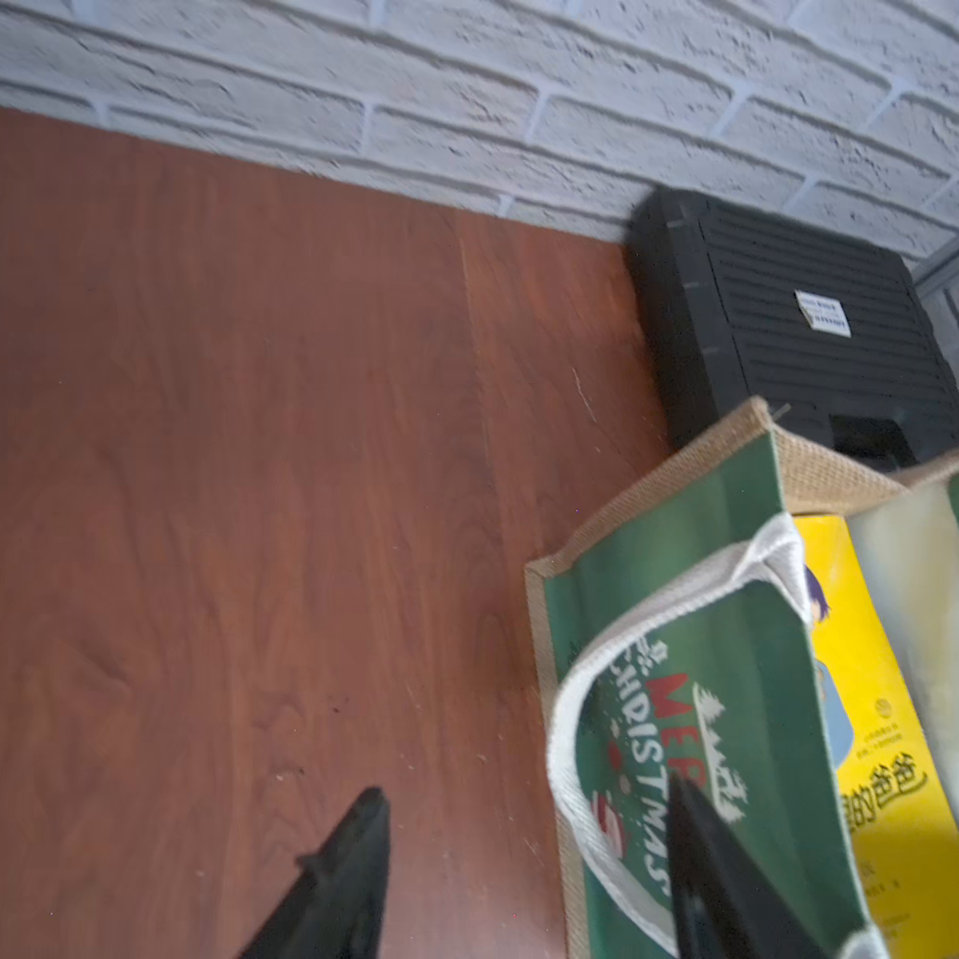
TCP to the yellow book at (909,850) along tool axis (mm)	108
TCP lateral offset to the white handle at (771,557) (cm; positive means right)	8.8
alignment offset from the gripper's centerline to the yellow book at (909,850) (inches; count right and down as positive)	[7.7, 7.7]
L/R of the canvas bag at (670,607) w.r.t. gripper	right
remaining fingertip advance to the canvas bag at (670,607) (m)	0.113
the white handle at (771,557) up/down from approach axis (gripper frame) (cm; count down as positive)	2.3
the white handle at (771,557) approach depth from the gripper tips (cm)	10.5
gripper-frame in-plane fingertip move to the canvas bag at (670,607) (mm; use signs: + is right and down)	[55, 51]
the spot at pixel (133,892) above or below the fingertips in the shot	below
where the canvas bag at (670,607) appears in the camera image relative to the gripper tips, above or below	above
